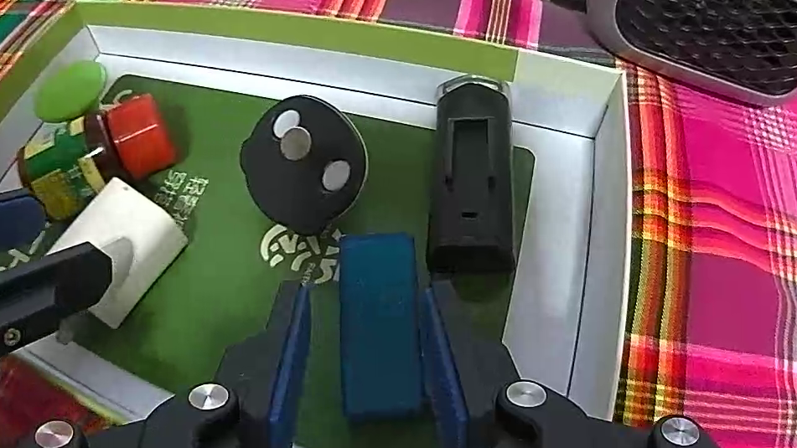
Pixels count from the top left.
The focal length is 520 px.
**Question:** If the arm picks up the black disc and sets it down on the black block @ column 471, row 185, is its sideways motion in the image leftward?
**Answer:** no

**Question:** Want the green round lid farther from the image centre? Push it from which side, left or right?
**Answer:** right

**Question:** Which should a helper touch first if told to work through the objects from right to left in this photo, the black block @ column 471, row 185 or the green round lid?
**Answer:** the black block

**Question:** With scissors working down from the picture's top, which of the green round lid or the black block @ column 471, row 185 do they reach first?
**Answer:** the green round lid

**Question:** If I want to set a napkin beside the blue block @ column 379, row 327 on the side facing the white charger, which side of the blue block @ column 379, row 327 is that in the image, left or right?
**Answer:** left

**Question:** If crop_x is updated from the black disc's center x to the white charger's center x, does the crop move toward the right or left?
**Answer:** left

